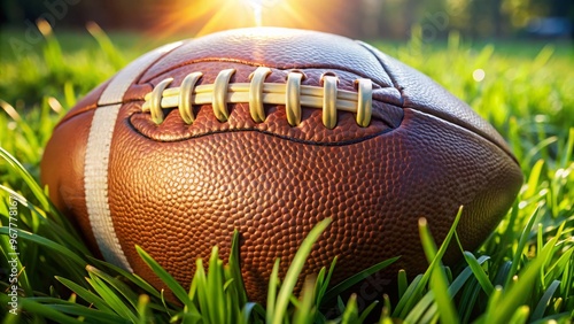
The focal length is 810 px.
<question>What's the depth to the spot at (129, 247) in millimetres?</question>
<answer>About 462 mm.</answer>
<question>What's the camera's distance to the football at (276, 159) in millimetres?</question>
<answer>It's 430 mm away.</answer>
<question>What's the camera's distance to the football lace in millimetres?</question>
<answer>Close to 434 mm.</answer>
<question>Please give distance of the football at (276, 159) from the football lace at (261, 97). Report lengths in millimetres.</question>
<answer>About 34 mm apart.</answer>
<question>Please determine how far apart the spot at (129, 247) and the spot at (474, 133) are. Report lengths in millimetres.</question>
<answer>The distance is about 210 mm.</answer>
